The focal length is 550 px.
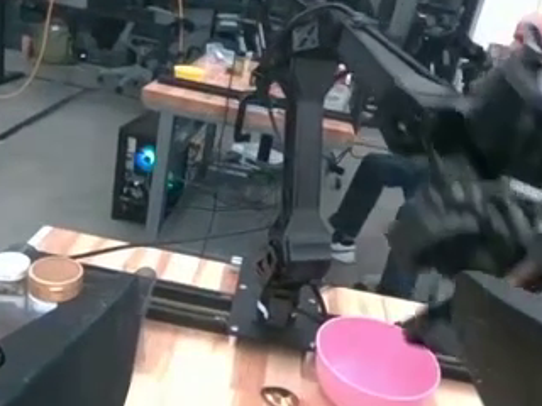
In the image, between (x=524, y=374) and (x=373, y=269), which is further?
(x=373, y=269)

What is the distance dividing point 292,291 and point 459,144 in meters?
0.361

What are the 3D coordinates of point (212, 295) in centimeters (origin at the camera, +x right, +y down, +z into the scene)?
(-8.7, 13.6, 80.9)

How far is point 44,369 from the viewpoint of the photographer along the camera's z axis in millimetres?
66

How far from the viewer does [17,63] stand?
505.2 centimetres

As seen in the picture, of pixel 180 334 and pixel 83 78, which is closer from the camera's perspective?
pixel 180 334

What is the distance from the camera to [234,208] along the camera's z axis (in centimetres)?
292.7

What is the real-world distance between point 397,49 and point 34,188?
2.904 m

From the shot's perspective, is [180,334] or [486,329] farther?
[180,334]

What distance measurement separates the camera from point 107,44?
5.076 meters

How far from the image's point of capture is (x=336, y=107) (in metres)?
2.115

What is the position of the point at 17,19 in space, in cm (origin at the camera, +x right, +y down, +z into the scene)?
(-235.0, -170.3, 499.1)

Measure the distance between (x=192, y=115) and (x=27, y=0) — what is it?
138.14 inches

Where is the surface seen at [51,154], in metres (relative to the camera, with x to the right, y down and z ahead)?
(-1.448, -0.318, 3.568)

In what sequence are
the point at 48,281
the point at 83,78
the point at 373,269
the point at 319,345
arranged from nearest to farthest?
the point at 48,281 → the point at 319,345 → the point at 373,269 → the point at 83,78

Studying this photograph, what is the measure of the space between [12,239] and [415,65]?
2.421 m

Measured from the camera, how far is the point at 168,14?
4.587 meters

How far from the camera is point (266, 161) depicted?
3371mm

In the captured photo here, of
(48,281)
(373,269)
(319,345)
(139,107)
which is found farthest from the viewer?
(139,107)

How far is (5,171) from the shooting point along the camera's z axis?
3212mm

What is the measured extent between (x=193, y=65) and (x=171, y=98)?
1.361 feet

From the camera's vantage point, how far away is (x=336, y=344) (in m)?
0.699

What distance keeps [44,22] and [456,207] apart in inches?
207.83
